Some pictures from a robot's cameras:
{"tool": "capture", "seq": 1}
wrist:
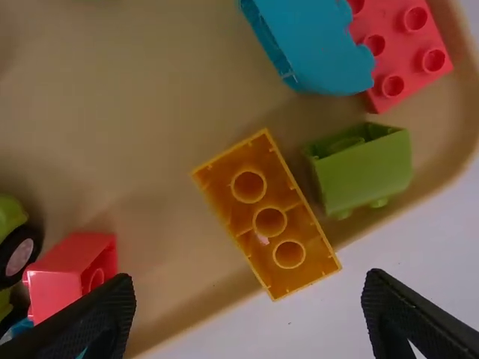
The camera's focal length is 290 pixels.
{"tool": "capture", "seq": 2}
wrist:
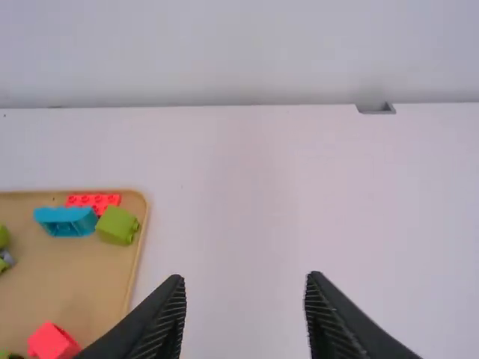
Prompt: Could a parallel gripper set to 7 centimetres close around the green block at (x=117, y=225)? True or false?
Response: True

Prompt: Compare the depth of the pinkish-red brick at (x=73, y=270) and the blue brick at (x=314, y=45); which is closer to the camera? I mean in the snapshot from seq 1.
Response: Looks like the blue brick.

